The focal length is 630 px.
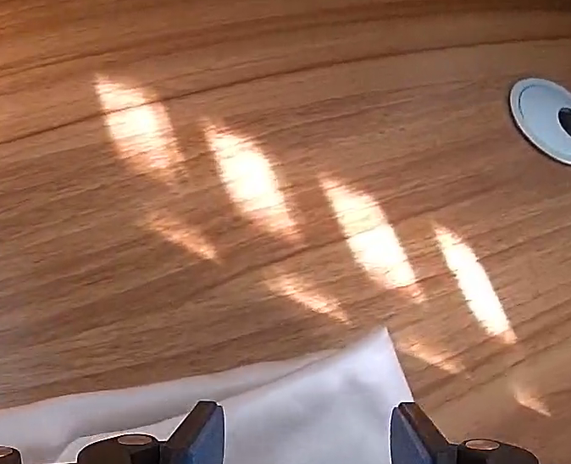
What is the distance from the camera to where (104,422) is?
7.98 inches

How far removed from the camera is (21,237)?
0.24 metres

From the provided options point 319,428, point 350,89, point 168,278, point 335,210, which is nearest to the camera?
point 319,428

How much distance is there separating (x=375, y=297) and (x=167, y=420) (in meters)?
0.10

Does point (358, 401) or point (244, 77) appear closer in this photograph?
point (358, 401)

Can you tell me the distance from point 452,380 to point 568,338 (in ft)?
0.22

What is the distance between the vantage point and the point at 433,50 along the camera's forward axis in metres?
0.34

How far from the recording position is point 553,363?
261 millimetres

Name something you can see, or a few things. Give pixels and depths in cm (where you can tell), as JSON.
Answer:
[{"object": "white garment", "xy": [301, 434], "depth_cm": 21.4}, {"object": "wooden desk", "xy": [231, 198], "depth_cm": 26.6}, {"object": "grey cable grommet", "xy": [555, 120]}]

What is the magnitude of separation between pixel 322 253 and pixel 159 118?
9.4 centimetres

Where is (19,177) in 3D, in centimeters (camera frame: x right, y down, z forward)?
(-11.0, -2.3, 24.8)

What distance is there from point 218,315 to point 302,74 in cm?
13.3

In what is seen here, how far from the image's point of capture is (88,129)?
266 mm

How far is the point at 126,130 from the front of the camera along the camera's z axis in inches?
10.61

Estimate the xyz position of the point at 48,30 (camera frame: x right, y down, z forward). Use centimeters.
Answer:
(-11.7, -10.0, 28.8)

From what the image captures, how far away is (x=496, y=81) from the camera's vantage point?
1.115 feet

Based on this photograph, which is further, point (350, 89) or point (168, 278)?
point (350, 89)

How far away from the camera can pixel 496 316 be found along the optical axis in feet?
0.87
